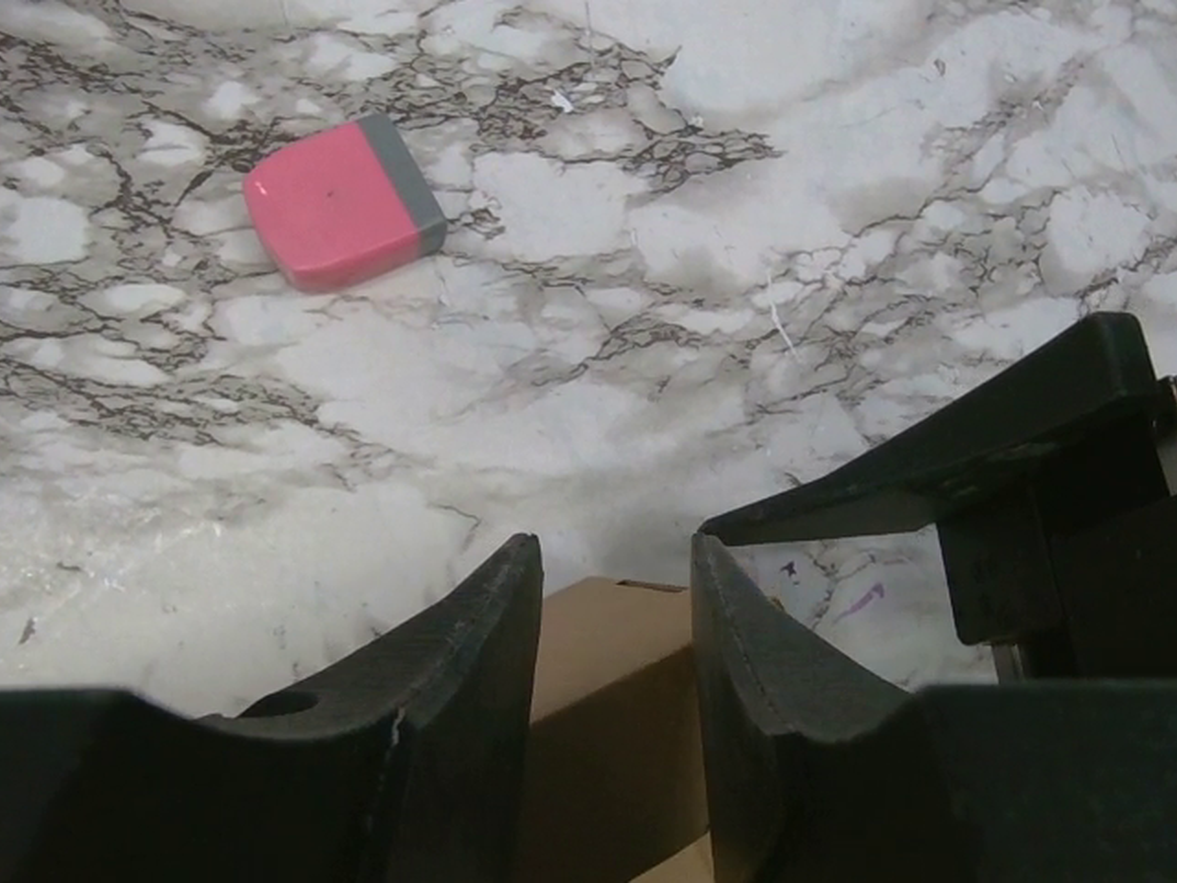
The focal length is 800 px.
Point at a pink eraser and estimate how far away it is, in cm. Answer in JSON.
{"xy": [339, 197], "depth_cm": 24.3}
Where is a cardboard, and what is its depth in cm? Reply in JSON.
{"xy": [615, 768], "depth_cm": 13.4}
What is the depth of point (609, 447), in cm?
28.3
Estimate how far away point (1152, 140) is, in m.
0.406
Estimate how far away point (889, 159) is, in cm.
34.5
